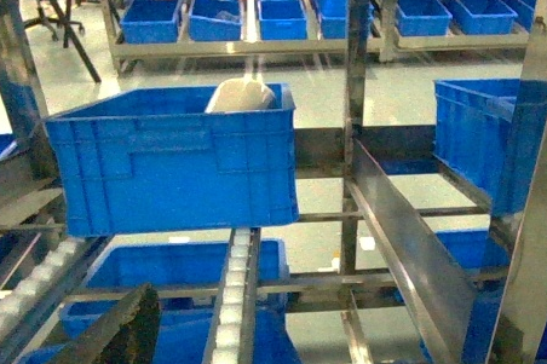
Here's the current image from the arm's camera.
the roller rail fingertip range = 448 millimeters.
